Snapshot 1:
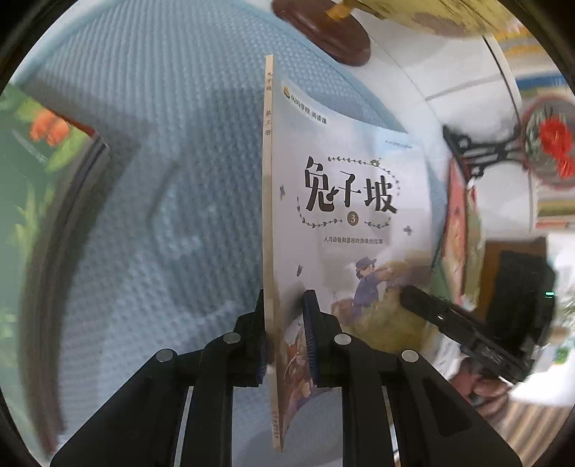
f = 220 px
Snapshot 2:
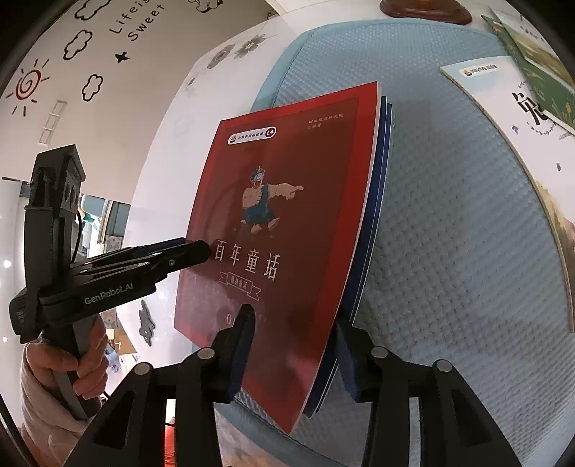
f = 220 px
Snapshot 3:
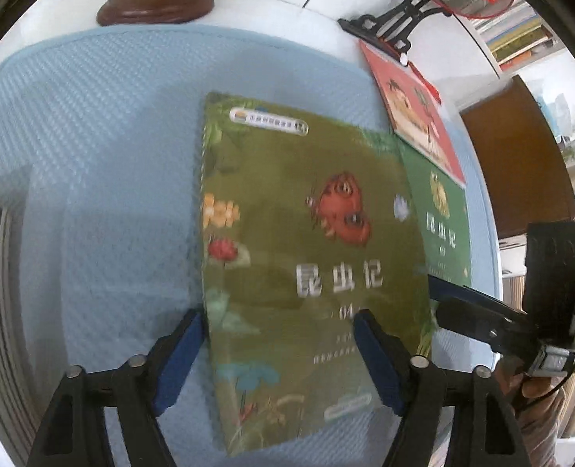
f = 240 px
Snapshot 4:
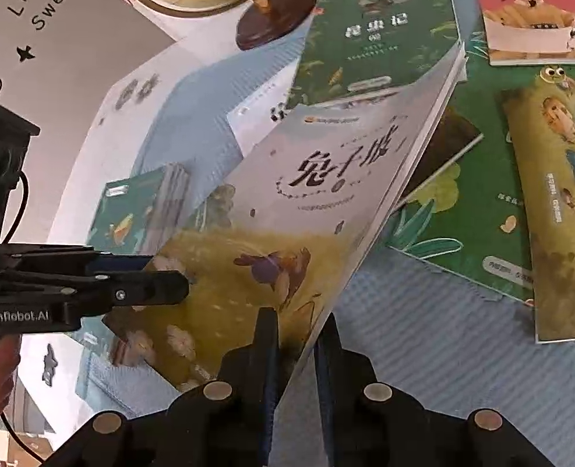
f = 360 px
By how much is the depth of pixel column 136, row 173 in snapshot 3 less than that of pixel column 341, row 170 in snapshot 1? 1.7 inches
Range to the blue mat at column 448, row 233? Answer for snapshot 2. roughly 4.1 inches
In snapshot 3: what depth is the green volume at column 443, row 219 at roughly 8.9 inches
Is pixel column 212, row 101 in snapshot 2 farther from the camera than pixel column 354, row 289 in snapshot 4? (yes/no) yes
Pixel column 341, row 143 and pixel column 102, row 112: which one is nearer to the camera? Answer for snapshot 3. pixel column 102, row 112
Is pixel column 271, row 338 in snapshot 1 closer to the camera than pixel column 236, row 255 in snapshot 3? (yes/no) yes
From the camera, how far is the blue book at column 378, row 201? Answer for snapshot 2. roughly 4.5 inches
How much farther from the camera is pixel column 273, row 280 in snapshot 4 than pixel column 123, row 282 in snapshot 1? 3.0 inches
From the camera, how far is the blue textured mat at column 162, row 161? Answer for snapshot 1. roughly 4.0 inches
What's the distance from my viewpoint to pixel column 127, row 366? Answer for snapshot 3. roughly 2.3 inches
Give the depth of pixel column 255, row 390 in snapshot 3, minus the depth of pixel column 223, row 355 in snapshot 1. 1.5 inches
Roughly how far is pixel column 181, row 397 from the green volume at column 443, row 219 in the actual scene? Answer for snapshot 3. roughly 11.1 inches
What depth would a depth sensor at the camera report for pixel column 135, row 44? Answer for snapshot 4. roughly 66.8 inches
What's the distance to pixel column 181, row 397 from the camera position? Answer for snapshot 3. roughly 3.5 inches
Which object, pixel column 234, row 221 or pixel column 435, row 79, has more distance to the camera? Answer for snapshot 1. pixel column 435, row 79
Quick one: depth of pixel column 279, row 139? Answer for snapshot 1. roughly 4.4 inches
